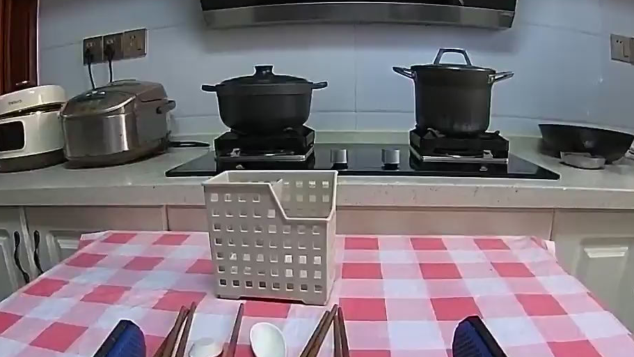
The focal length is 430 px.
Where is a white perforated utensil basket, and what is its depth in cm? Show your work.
Position in the image: (271, 224)
Edge pixels: (209, 237), (335, 237)
Span in the image = 335 − 209 = 126 px
Actual span ≈ 14.7 cm
Distance = focal length × actual span / span in the image = 430 × 14.7 / 126 = 50.2 cm
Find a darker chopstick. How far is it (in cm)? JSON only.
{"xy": [229, 355], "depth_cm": 39.8}
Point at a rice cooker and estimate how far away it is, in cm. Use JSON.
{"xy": [28, 139], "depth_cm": 102.7}
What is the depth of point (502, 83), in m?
1.187
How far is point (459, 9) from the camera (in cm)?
105.1
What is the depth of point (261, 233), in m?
0.490
